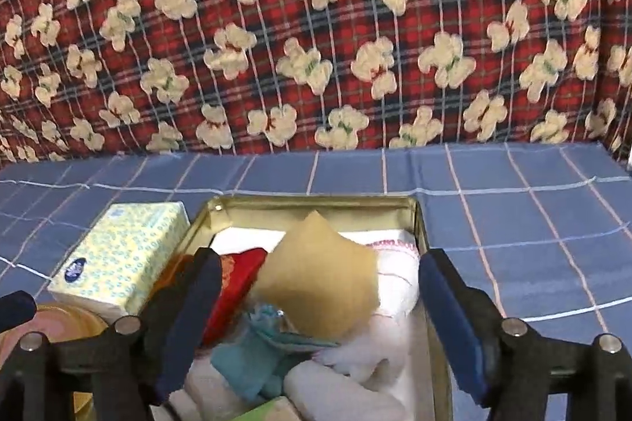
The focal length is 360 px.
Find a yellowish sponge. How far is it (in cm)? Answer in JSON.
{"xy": [322, 278], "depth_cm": 18.4}
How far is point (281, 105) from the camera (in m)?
0.489
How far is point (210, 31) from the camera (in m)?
0.428
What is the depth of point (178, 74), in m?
0.460
